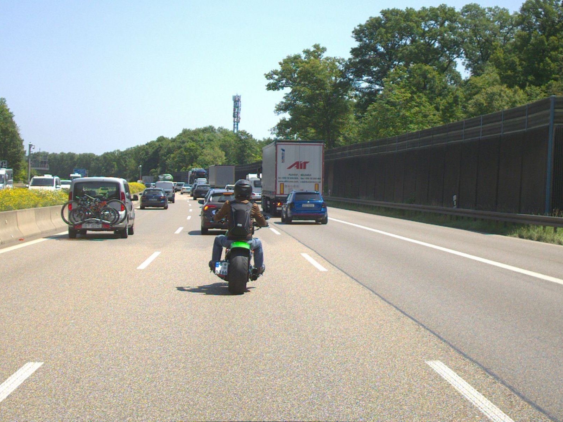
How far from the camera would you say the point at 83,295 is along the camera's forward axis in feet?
54.6

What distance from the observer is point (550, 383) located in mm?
9582

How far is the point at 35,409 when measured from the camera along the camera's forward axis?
816 centimetres

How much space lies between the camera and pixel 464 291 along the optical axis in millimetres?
18158

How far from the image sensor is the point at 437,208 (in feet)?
197

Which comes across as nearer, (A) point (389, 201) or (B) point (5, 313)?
(B) point (5, 313)

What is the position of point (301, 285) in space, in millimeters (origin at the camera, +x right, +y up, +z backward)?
(307, -1159, -19033)

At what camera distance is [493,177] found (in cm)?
5390

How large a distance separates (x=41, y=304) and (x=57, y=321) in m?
1.95

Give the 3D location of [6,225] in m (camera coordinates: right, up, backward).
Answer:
(-7.22, -0.37, -31.48)

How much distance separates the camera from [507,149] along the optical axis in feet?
169

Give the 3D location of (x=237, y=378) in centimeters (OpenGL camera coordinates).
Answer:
(-35, -132, -959)

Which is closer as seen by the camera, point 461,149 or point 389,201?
point 461,149

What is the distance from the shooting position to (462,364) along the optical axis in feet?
34.7

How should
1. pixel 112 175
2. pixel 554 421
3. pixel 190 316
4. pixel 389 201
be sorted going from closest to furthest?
pixel 554 421, pixel 190 316, pixel 112 175, pixel 389 201

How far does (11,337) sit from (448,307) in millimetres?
6037

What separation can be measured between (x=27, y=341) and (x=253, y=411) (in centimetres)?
416

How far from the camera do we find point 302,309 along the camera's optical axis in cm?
1516

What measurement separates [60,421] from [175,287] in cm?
1048

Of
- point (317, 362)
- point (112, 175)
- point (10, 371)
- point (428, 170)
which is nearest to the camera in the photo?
point (10, 371)

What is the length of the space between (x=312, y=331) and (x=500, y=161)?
41.0 meters

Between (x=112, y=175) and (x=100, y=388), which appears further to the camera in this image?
(x=112, y=175)

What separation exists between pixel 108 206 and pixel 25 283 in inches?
629
